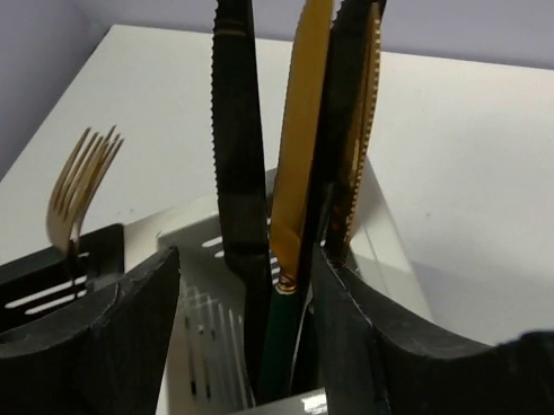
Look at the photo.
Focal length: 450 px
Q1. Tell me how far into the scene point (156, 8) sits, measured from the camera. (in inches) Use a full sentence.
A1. Point (156, 8) has a depth from the camera of 17.5 in.

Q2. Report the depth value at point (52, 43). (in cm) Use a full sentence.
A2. Measured from the camera, point (52, 43) is 49.4 cm away.

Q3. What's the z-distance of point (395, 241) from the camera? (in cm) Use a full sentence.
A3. The distance from the camera to point (395, 241) is 14.6 cm.

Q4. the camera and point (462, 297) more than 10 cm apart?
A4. yes

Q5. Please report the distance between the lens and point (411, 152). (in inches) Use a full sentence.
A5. Point (411, 152) has a depth from the camera of 12.0 in.

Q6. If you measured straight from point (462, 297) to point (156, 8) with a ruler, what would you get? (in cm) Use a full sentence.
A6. The distance separating point (462, 297) and point (156, 8) is roughly 39.2 cm.

